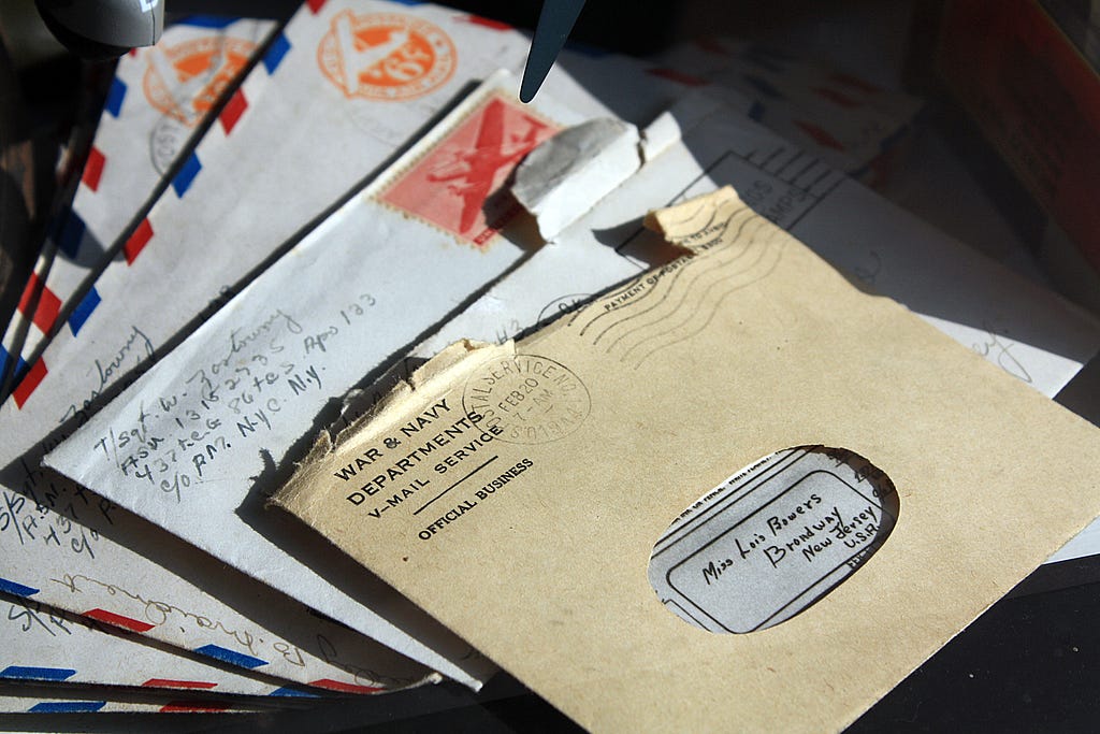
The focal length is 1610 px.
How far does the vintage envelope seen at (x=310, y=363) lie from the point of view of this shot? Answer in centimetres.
about 36.1 cm
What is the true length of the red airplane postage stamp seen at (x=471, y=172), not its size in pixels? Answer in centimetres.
about 3.8 cm
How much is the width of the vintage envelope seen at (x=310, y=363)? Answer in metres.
about 0.132 m
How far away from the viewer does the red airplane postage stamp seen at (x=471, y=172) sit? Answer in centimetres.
about 39.5 cm
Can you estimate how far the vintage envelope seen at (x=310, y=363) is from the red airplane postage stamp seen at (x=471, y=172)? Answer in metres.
about 0.067 m
